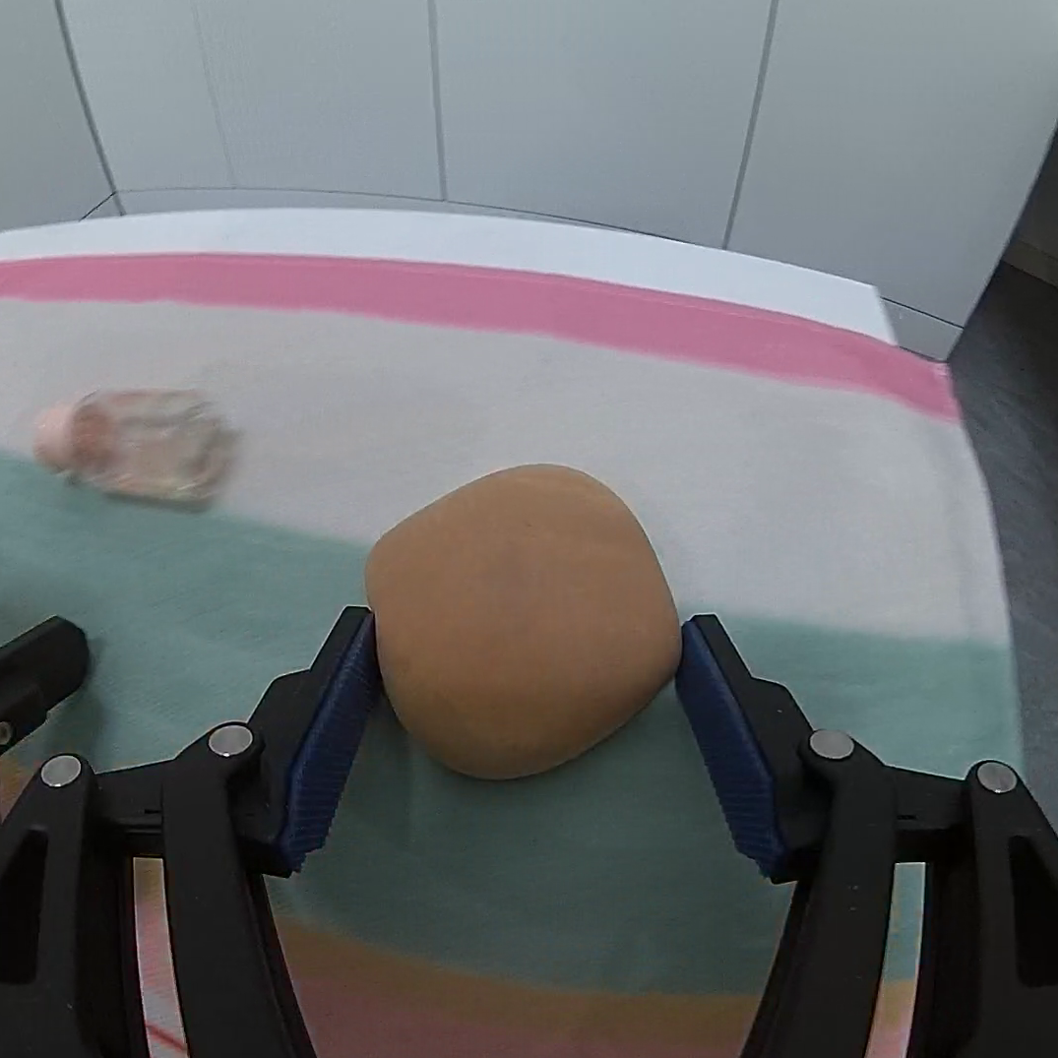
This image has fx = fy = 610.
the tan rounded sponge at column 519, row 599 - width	5.6 cm
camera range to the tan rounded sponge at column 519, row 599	10.8 cm
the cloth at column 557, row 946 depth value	7.9 cm
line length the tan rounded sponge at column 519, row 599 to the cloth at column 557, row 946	6.4 cm
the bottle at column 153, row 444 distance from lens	12.7 cm
